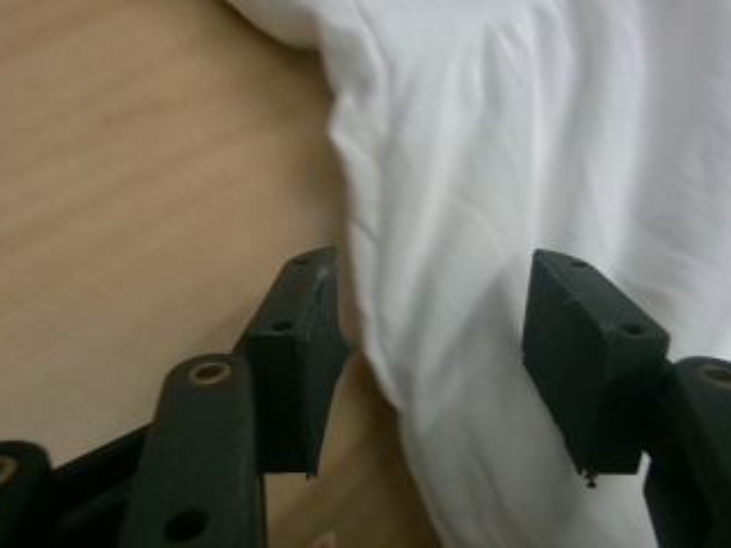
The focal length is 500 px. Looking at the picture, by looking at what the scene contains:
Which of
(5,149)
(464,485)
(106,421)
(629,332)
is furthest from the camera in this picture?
(5,149)

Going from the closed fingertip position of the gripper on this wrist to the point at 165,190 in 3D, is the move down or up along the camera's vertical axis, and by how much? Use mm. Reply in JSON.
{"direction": "up", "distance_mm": 31}

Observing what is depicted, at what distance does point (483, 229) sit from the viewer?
0.120m

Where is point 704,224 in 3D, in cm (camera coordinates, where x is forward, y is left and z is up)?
(13.9, -9.9, 1.4)

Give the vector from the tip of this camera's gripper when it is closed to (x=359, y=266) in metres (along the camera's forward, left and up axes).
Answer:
(-0.001, 0.016, 0.009)

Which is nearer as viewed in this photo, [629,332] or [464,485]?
[629,332]

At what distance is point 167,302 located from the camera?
0.413 feet

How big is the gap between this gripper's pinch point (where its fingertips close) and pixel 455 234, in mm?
19

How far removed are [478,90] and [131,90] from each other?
0.347ft

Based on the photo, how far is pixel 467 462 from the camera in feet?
0.306

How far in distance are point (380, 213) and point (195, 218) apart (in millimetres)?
52

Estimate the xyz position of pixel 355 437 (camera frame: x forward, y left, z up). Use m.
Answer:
(0.118, 0.002, -0.039)

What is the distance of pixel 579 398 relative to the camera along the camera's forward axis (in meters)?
0.078

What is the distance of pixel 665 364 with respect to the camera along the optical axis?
2.73 inches

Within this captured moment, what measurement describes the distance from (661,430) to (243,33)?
0.168 meters

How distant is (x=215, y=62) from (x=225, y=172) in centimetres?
4.4

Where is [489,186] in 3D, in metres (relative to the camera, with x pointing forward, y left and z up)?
(0.128, -0.033, 0.023)

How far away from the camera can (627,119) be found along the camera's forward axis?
0.508 ft

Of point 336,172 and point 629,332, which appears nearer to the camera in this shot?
point 629,332

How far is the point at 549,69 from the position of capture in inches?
6.25

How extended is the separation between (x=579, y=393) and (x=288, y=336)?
0.047 meters

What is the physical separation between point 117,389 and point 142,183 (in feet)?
0.188

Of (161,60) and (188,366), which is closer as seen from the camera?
(188,366)

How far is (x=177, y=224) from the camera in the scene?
0.136 m

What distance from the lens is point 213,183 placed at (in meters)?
0.142

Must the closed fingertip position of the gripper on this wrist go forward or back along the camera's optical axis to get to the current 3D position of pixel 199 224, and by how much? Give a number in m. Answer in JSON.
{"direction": "forward", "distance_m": 0.023}

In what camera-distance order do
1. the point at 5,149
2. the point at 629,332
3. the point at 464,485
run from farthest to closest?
the point at 5,149 → the point at 464,485 → the point at 629,332
